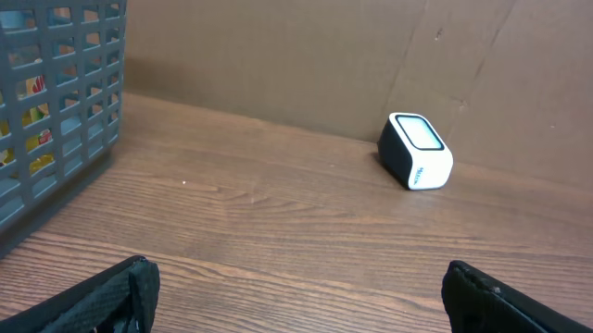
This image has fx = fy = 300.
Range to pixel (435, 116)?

~605 mm

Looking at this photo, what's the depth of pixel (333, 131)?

~637 mm

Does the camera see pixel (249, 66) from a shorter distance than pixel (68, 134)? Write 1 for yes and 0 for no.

0

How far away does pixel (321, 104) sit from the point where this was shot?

~610 mm

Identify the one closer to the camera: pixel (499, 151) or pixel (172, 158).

Pixel (172, 158)

